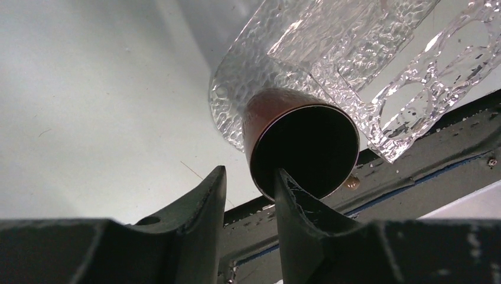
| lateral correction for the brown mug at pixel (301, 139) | Right |
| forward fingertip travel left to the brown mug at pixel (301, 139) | 0.039 m |
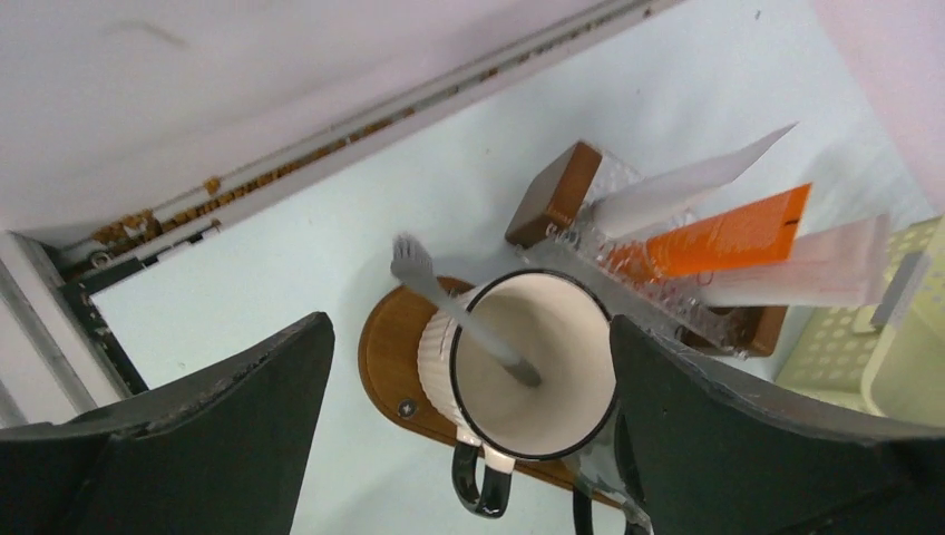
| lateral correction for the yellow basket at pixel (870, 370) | Right |
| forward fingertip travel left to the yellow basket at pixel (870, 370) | 0.082 m |
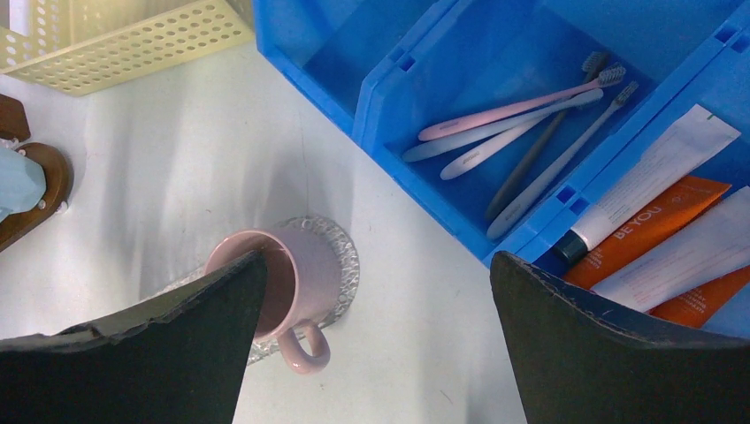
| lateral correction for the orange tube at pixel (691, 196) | Right |
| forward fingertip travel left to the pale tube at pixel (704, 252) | 0.067 m |
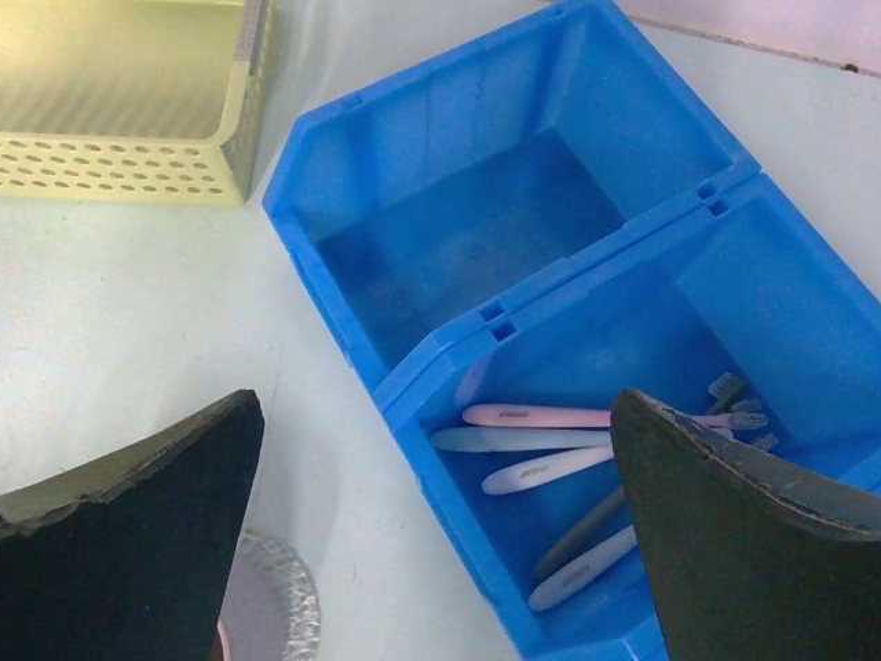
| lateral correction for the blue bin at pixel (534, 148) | Right |
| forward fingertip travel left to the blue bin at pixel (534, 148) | 0.303 m |
